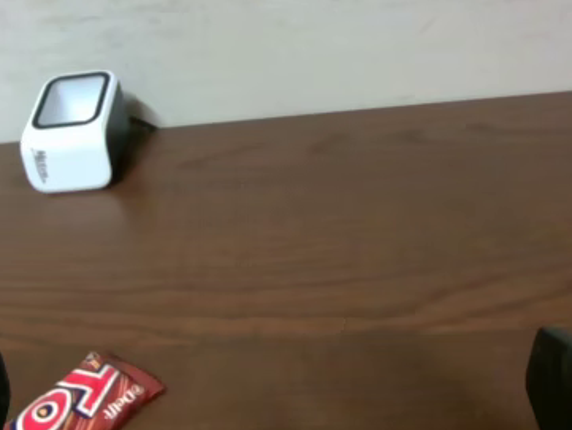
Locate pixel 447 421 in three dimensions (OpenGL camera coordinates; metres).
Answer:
(0.081, -0.103, -0.267)

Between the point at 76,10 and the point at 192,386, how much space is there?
0.426 m

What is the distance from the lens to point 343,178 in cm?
46.5

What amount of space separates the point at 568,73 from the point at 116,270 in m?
0.493

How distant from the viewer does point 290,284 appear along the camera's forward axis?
0.360 meters

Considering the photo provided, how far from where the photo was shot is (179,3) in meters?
0.521

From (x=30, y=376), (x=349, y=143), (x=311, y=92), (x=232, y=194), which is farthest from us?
(x=311, y=92)

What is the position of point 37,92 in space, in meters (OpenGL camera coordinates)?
(-0.292, 0.143, -0.581)

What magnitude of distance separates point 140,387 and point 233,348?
0.198ft

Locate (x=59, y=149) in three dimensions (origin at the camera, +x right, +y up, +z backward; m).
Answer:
(-0.211, 0.060, -0.464)

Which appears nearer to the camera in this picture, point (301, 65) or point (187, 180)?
point (187, 180)

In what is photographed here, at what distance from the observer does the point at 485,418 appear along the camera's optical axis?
265mm

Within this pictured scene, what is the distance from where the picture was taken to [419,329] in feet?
1.037

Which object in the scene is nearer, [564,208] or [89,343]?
[89,343]

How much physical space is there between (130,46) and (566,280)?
0.465 meters

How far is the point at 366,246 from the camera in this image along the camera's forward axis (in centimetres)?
38.4

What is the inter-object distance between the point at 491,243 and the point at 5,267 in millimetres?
378

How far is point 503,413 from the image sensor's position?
26.7 cm

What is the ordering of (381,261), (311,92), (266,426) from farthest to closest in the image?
(311,92), (381,261), (266,426)

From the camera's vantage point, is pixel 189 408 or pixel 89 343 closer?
pixel 189 408

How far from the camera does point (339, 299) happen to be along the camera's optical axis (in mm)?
344

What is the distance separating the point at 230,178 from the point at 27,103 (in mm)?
290

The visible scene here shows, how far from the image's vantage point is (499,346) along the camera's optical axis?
0.983ft
